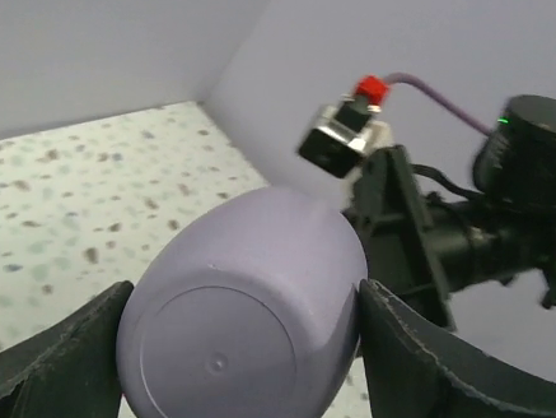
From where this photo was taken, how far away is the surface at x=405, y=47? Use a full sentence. The surface at x=405, y=47 lies at roughly 76.9 centimetres from the camera.
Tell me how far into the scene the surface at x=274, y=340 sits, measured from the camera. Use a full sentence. Judging by eye, the surface at x=274, y=340 is 11.1 centimetres from the camera.
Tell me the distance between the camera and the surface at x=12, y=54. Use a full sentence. The surface at x=12, y=54 has a depth from the camera of 54.3 centimetres.
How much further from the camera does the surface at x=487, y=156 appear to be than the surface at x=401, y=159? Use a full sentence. From the viewpoint, the surface at x=487, y=156 is farther than the surface at x=401, y=159 by approximately 4.0 centimetres.
